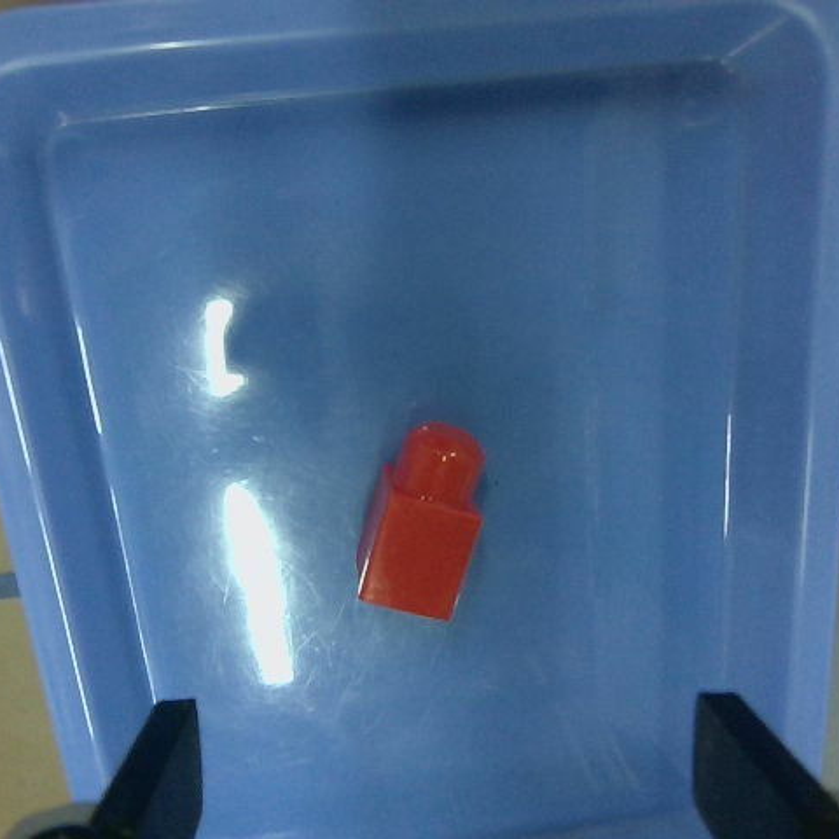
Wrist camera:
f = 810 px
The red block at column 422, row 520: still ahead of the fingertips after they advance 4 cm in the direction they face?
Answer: Yes.
